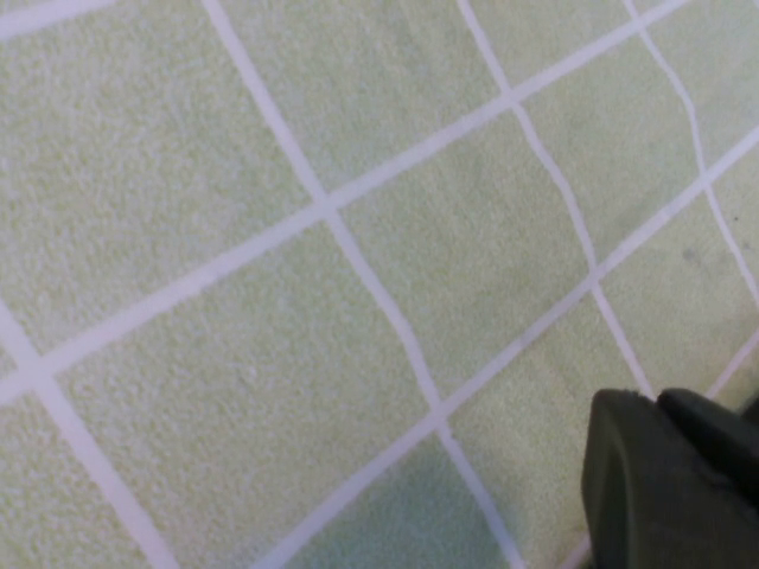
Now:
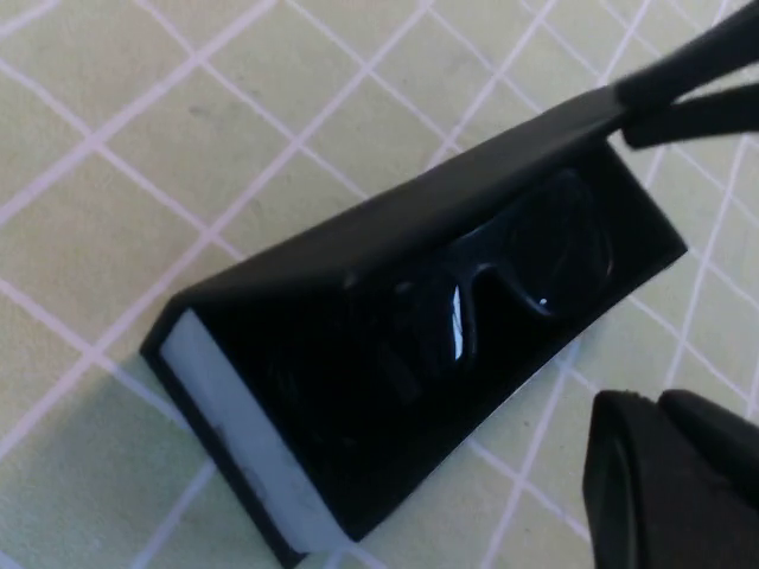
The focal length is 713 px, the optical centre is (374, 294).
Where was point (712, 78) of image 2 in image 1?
moved
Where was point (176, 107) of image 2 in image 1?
[673, 245]
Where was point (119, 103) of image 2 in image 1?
[624, 226]
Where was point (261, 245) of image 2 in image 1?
hidden
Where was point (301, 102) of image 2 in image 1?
out of view
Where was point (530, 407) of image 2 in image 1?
out of view
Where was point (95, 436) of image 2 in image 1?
out of view
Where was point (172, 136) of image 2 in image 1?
[662, 287]
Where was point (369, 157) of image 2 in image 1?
out of view
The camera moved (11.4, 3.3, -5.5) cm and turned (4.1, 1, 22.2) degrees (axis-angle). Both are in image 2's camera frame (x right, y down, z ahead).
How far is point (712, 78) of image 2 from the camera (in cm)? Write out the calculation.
In image 1: it moved, so can't triangulate
Estimated depth ≈ 12.6 cm
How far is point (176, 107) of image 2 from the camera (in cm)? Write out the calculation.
In image 1: (673, 245)
Lens distortion: small
Without the rotation = (673, 245) rotated by (-4.1, -1, -22.2) degrees = (626, 190)
Parallax in x = 626 − 176 = 450 px
Pixels from centre = 626 − 374 = 252 px
Depth = (focal length × move right − pixels from centre × move ahead) / parallax = (713 × 11.4 − 252 × (-5.5)) / 450 = (8128.2 − (-1386)) / 450 = 9514.2 / 450 = 21.1 cm
